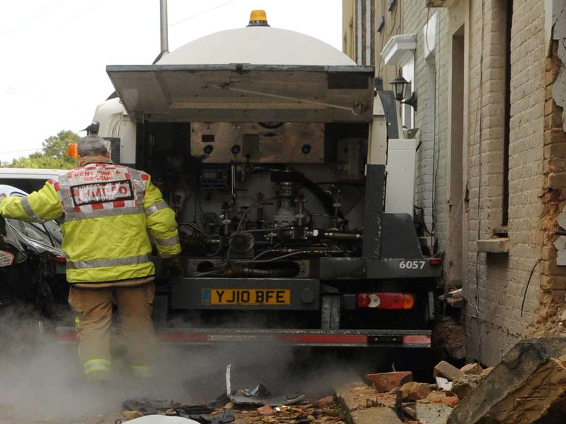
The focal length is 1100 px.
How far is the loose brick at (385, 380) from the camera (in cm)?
737.1
